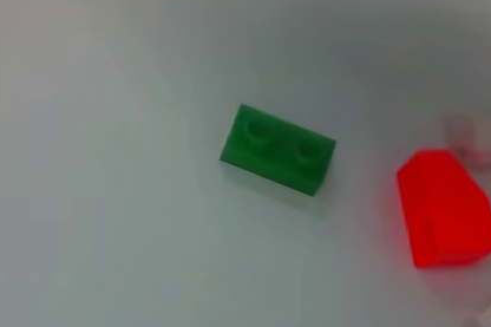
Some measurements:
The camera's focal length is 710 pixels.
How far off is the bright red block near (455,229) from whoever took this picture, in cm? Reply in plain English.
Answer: The camera sees the bright red block near (455,229) at a depth of 20.7 cm.
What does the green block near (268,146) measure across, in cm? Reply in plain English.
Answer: To fit around the green block near (268,146), the fingers should spread 1.8 cm.
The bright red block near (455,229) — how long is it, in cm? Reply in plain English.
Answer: The longest visible dimension of the bright red block near (455,229) is 3.4 cm.
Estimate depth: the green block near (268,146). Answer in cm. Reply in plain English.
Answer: The estimated depth of the green block near (268,146) from the camera is 21.1 cm.
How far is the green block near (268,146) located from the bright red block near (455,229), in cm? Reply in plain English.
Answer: The distance of the green block near (268,146) from the bright red block near (455,229) is about 5.9 cm.
